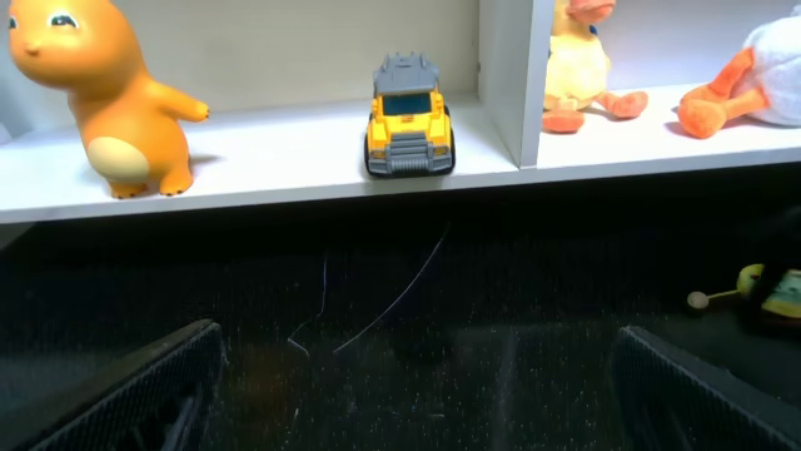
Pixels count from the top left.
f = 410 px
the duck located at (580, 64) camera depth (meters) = 0.341
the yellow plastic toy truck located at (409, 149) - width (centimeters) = 5.7
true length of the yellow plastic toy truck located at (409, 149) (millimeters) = 91
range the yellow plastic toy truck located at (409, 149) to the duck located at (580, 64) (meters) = 0.179
